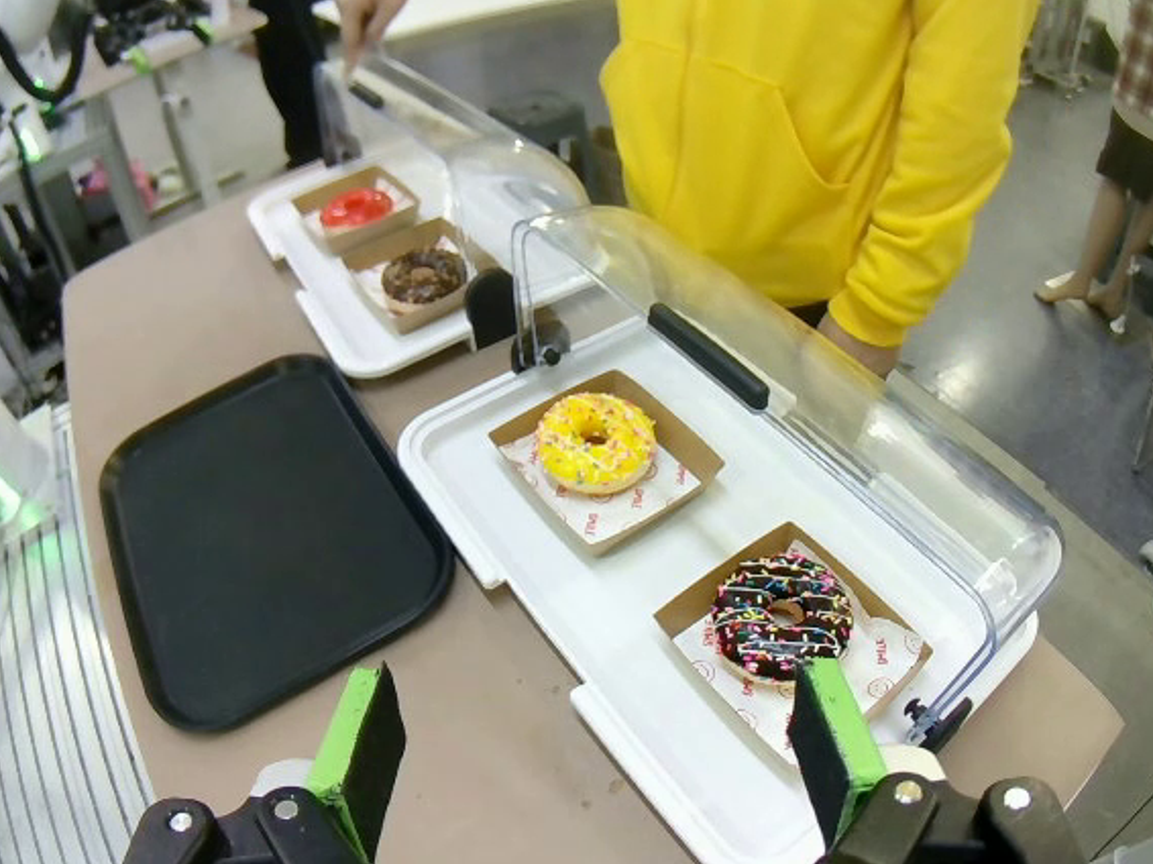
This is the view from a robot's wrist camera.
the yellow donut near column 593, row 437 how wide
9.3 centimetres
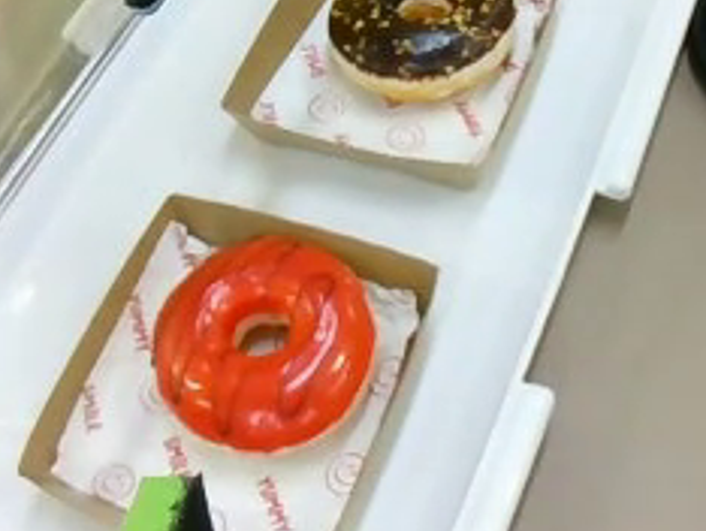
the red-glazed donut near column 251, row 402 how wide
8.9 centimetres
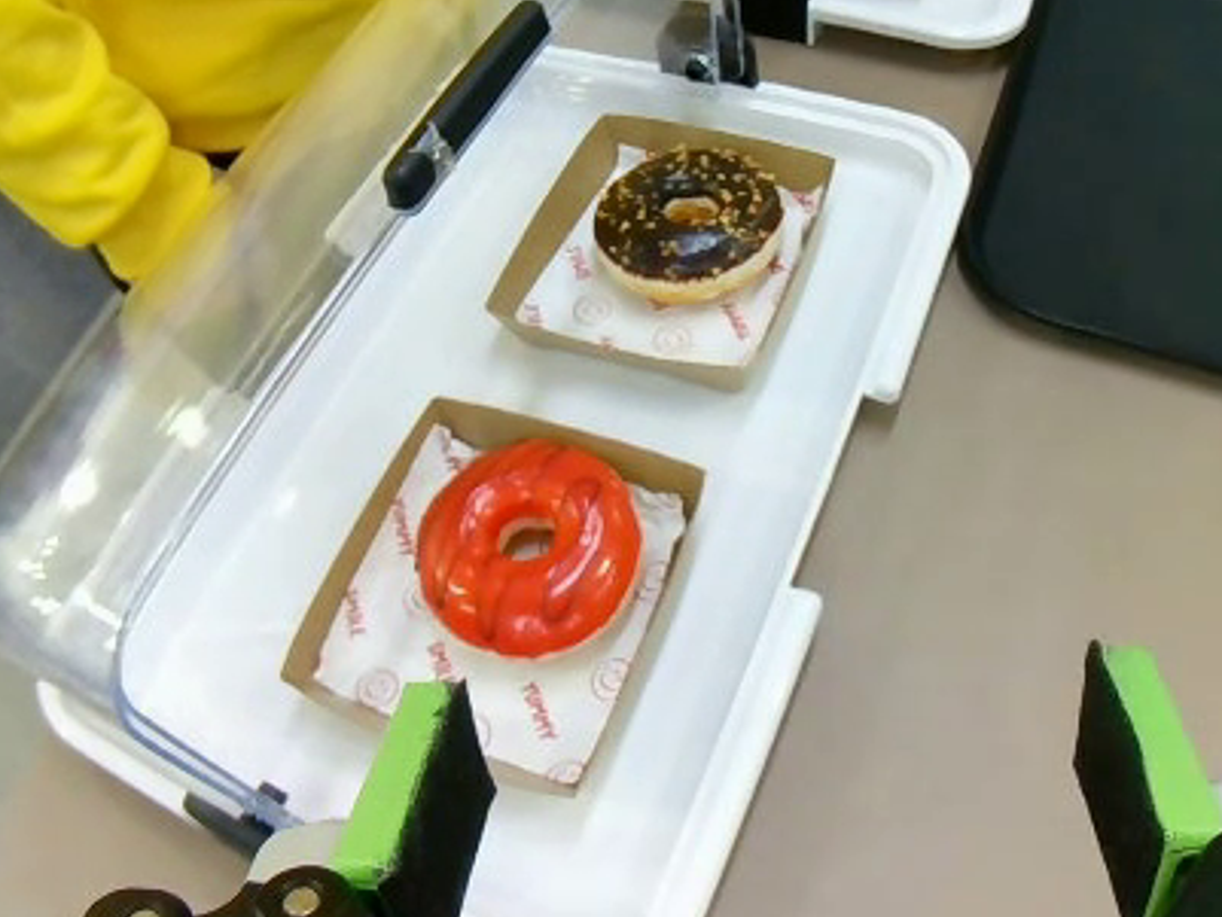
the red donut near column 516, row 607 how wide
8.9 centimetres
